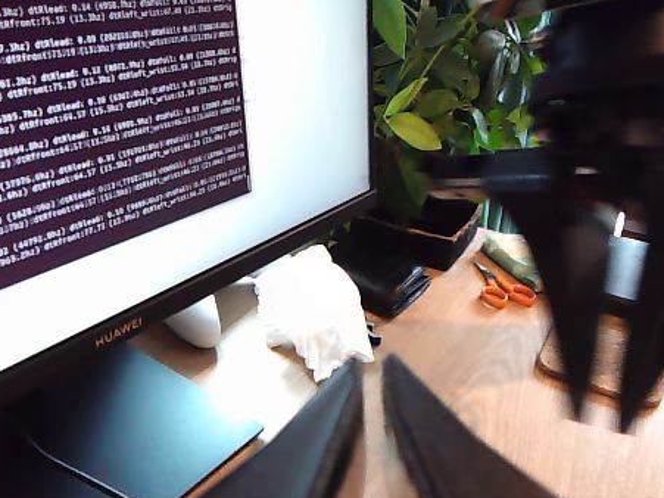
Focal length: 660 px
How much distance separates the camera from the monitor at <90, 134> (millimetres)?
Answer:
~342 mm
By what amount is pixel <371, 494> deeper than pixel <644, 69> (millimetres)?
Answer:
~230 mm
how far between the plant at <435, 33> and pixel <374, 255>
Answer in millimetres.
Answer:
~235 mm
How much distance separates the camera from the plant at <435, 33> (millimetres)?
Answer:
~644 mm
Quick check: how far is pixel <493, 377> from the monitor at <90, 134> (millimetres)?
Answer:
~379 mm
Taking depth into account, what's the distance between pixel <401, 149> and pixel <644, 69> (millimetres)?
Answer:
~436 mm
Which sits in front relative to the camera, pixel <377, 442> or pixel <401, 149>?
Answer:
Pixel <377, 442>
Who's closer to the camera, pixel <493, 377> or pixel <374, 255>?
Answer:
Pixel <493, 377>
